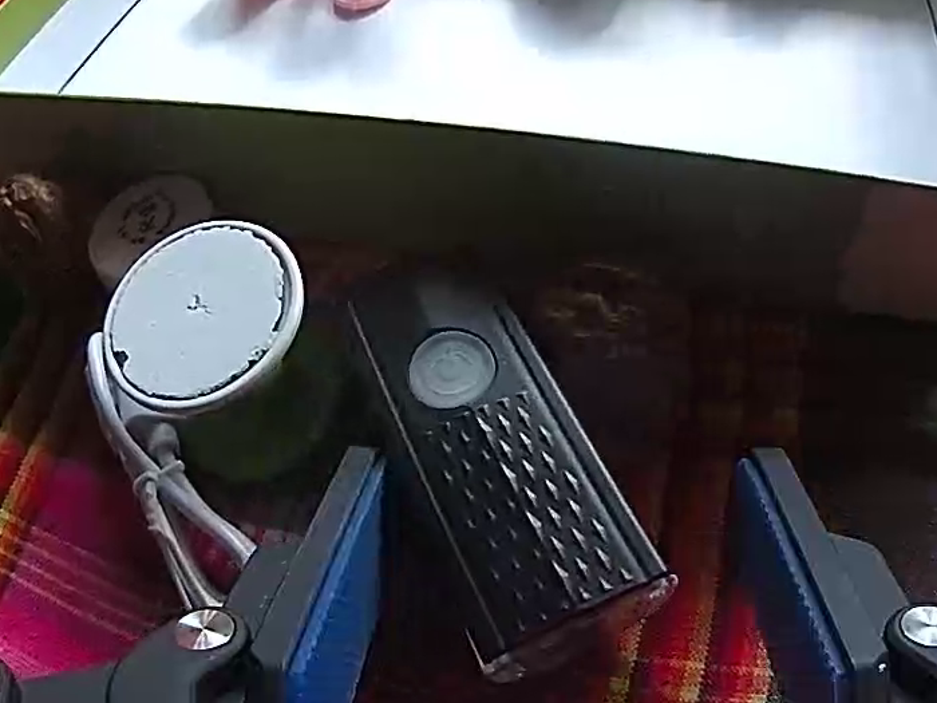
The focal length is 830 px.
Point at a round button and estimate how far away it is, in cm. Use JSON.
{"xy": [454, 370], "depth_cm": 11.8}
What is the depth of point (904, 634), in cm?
7.3
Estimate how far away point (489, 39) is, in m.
0.202
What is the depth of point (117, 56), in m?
0.207
